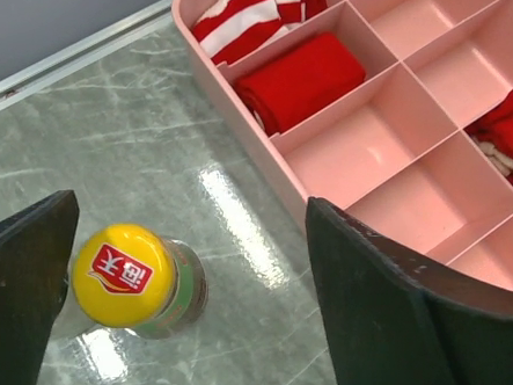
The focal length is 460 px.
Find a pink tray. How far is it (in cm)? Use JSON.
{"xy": [489, 14], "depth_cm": 33.8}
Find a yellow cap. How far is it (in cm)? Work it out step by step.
Pixel: (123, 277)
Edge pixels: (79, 302), (166, 249)
Size in the image = √((166 - 79)² + (302 - 249)²) = 102 px
Actual size ≈ 3.2 cm
Distance from the camera = focal length · actual size / size in the image = 460 · 3.2 / 102 = 14.4 cm
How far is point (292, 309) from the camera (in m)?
0.319
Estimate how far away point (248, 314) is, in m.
0.318
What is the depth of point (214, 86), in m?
0.310
